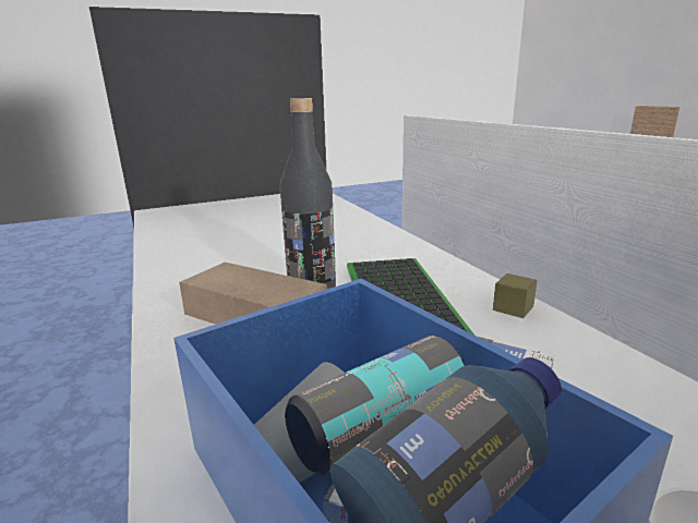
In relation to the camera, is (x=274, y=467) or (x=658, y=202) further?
(x=658, y=202)

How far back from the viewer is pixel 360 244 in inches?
38.10

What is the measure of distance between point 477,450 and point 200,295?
0.510 metres

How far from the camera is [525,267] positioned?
3.761ft

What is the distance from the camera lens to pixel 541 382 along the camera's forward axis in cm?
27.2

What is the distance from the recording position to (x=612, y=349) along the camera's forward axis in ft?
1.865

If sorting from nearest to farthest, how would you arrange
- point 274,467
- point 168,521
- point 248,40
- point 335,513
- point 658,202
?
point 274,467
point 335,513
point 168,521
point 658,202
point 248,40

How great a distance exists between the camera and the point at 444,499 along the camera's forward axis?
0.209 m

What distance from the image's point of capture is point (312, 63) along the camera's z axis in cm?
136.1

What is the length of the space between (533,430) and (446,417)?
47 mm

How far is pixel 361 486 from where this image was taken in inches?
8.27

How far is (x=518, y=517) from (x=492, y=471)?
169mm

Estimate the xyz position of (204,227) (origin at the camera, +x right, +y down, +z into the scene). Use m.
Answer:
(-0.356, -0.085, 1.121)

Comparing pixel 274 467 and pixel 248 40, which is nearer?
pixel 274 467

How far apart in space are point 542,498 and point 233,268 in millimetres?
517

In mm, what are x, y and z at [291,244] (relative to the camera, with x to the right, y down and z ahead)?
(-83, -25, 660)

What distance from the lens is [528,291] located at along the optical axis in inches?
25.02

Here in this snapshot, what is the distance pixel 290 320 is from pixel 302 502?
0.741 feet

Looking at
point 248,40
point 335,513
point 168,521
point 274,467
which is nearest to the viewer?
point 274,467

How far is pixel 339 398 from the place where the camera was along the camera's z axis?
29.3 cm

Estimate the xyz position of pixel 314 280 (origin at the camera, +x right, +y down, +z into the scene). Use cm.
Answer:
(-5.1, 2.8, 67.3)

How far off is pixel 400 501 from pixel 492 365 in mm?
178
